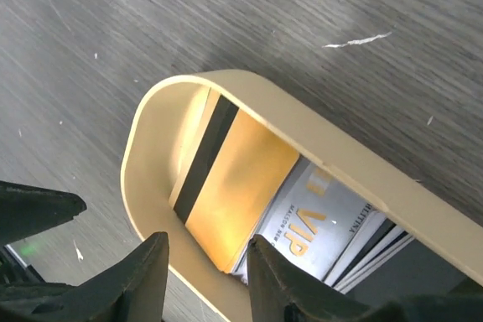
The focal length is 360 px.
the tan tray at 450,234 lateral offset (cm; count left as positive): -8
